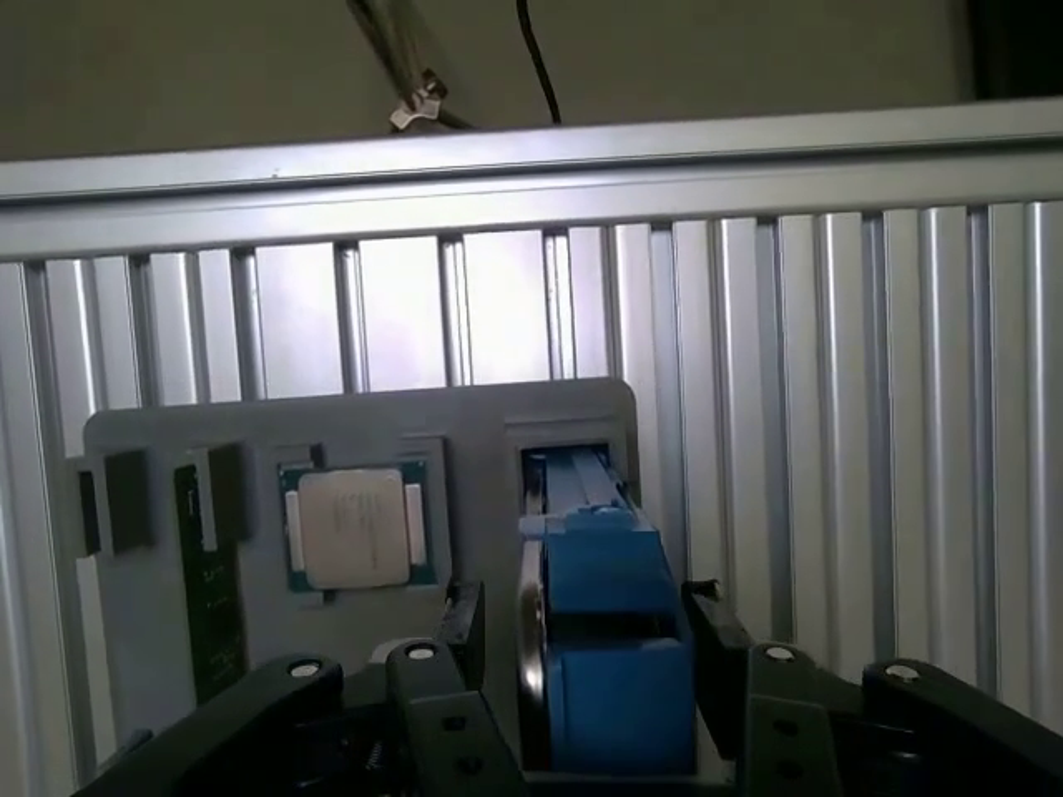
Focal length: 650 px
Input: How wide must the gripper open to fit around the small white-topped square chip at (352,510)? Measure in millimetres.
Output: 37 millimetres or so.
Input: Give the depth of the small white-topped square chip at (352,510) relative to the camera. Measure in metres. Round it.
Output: The small white-topped square chip at (352,510) sits about 0.23 metres away.
